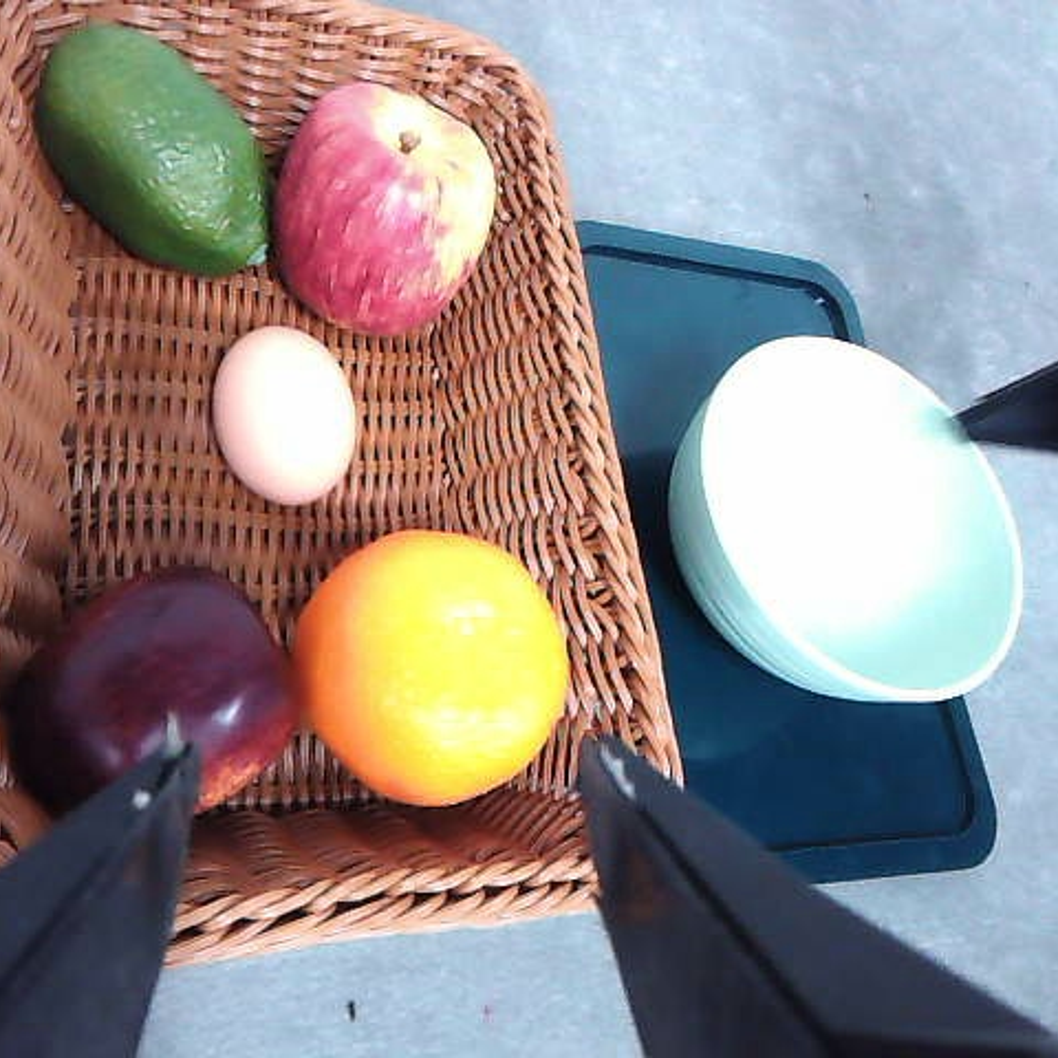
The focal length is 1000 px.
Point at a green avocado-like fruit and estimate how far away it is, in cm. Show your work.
Position in the image: (142, 142)
Edges: (98, 217), (216, 93)
Size in the image = sqrt((216 - 98)^2 + (217 - 93)^2) = 171 px
True size: about 5.4 cm
Distance = focal length * true size / size in the image = 1000 * 5.4 / 171 = 31.6 cm
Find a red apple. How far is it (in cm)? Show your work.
Position in the image: (386, 188)
Edges: (326, 318), (431, 107)
Size in the image = sqrt((431 - 326)^2 + (318 - 107)^2) = 236 px
True size: about 7.5 cm
Distance = focal length * true size / size in the image = 1000 * 7.5 / 236 = 31.8 cm
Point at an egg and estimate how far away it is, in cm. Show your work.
Position in the image: (285, 406)
Edges: (285, 327), (285, 503)
Size in the image = 503 - 327 = 176 px
True size: about 5.5 cm
Distance = focal length * true size / size in the image = 1000 * 5.5 / 176 = 31.2 cm
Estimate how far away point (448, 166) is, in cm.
31.0
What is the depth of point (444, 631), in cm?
26.1
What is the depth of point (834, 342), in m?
0.38
